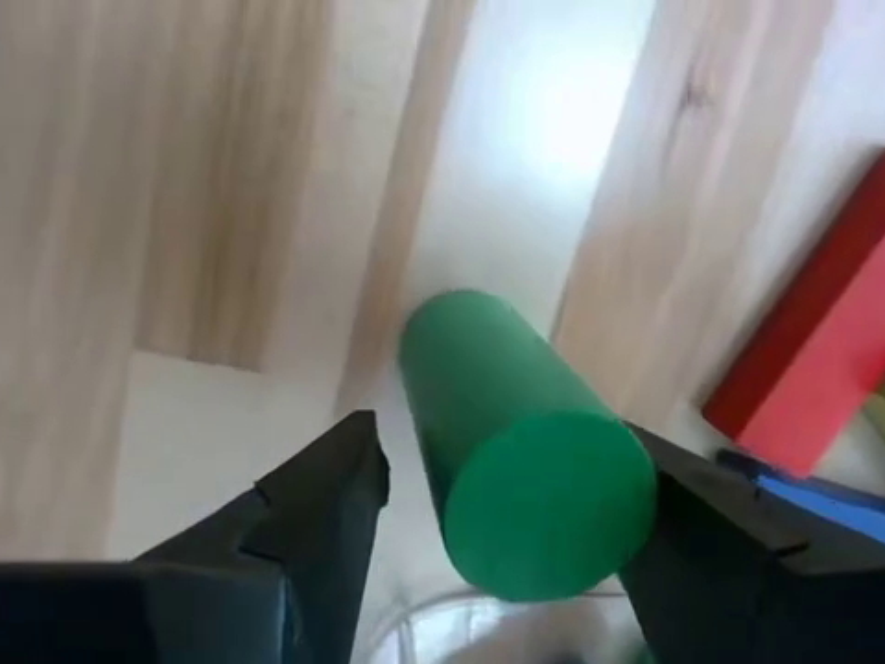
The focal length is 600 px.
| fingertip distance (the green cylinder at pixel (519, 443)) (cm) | 3.7 |
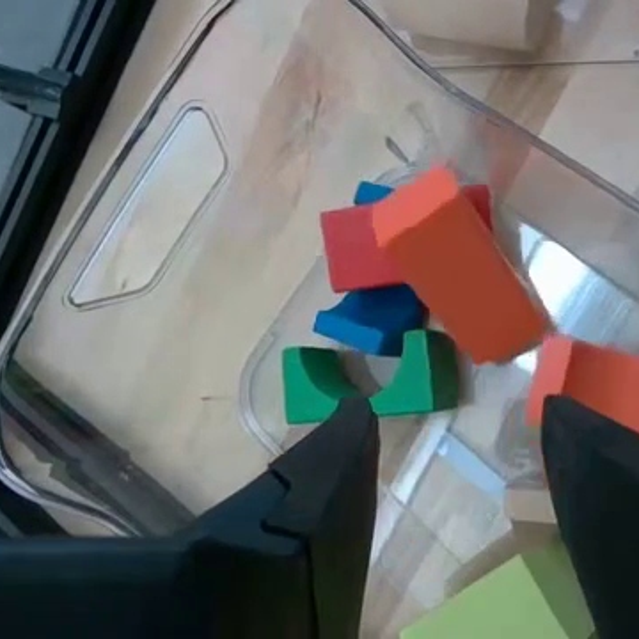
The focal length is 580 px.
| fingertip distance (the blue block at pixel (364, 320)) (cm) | 11.0 |
